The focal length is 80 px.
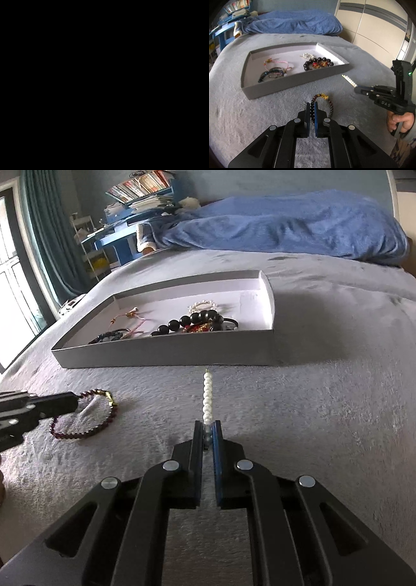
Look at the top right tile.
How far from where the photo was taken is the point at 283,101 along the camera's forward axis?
0.139 meters

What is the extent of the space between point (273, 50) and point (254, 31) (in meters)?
0.713

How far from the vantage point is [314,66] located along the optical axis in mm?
232

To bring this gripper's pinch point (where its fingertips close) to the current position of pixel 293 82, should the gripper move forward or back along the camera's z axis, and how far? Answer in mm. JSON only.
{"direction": "forward", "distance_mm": 26}

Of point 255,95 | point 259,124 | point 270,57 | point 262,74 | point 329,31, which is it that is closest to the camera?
point 259,124

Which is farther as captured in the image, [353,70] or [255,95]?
[353,70]

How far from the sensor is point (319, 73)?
0.585 feet

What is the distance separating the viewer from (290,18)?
669 millimetres

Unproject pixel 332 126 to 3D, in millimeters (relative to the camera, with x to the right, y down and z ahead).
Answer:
(19, 40, 69)

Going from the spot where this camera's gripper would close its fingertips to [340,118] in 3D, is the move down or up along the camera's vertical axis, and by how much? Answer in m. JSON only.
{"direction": "down", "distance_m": 0.026}

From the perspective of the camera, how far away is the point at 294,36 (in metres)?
0.497

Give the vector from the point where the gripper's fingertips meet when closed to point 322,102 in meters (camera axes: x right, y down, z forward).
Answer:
(0.019, -0.001, 0.022)

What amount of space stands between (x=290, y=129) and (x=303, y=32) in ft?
3.135

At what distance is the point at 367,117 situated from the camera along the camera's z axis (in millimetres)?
139

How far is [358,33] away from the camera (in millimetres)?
1082

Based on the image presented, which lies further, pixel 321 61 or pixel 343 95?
pixel 321 61

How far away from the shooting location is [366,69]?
1.051 ft

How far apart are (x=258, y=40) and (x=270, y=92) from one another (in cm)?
50.1

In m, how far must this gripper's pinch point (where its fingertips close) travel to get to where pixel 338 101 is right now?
0.064

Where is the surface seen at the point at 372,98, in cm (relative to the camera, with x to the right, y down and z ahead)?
(13.1, 2.9, 13.6)

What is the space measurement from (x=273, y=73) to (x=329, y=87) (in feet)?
0.470

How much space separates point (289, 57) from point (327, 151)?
0.278 m

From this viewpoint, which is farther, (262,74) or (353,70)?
(353,70)

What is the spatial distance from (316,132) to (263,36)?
73.9cm

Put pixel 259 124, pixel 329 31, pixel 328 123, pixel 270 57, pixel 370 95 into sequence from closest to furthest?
pixel 328 123 < pixel 259 124 < pixel 370 95 < pixel 270 57 < pixel 329 31

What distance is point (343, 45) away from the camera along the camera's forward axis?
0.575 m

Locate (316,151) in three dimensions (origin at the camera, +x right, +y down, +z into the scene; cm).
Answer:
(0.6, 9.6, 8.7)
